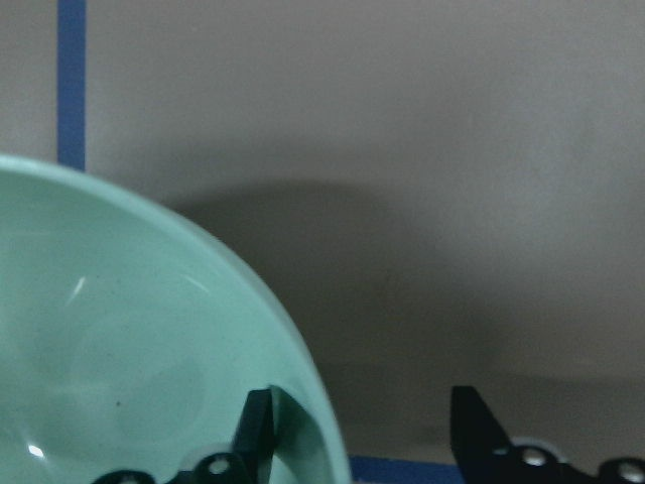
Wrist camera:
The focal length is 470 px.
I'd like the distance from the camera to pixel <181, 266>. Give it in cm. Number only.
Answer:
16.2
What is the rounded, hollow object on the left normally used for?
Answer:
It is normally used for holding or serving food.
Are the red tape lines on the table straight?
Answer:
The lines are blue, not red, but straight.
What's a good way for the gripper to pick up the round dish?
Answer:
Pinch it gently by the rim.
